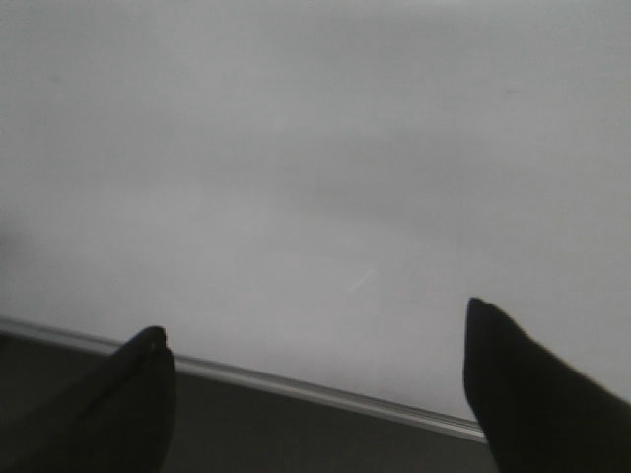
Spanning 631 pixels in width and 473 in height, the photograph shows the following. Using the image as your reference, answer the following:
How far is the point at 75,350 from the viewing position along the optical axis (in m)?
0.50

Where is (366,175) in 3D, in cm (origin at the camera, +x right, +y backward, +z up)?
(3.5, -31.5, 3.2)

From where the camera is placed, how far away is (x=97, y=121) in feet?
1.16

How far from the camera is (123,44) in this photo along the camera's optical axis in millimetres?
322

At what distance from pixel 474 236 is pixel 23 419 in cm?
28.2

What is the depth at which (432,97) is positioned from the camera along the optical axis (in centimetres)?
28.4

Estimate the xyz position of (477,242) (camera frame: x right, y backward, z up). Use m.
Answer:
(0.107, -0.316, -0.012)

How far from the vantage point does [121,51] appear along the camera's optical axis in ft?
1.06

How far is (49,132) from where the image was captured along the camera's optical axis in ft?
1.21

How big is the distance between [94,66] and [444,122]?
0.24m

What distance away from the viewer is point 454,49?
0.27m

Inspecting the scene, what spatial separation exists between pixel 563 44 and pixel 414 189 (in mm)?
112

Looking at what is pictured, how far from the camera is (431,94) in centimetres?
28.3

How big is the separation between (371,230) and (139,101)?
0.18 meters

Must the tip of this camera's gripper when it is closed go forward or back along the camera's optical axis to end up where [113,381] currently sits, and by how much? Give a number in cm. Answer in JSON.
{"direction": "back", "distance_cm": 3.0}

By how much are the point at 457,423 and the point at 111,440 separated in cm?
37.4

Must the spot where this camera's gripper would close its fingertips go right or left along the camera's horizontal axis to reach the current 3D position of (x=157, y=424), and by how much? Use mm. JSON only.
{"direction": "left", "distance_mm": 36}

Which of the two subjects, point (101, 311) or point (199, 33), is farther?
point (101, 311)

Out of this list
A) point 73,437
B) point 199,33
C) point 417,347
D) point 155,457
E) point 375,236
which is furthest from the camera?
point 417,347

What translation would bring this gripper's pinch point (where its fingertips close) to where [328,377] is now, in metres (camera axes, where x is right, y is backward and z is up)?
(0.011, -0.294, -0.097)

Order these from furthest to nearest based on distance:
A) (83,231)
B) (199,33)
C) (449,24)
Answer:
(83,231) > (199,33) > (449,24)

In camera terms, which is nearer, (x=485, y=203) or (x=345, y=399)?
(x=485, y=203)

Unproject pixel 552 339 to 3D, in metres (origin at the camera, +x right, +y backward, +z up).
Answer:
(0.168, -0.342, -0.080)

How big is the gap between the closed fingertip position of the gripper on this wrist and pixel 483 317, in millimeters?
39

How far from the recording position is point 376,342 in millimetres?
379

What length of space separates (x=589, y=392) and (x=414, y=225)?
244 millimetres

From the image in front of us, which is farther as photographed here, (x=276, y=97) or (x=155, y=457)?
(x=276, y=97)
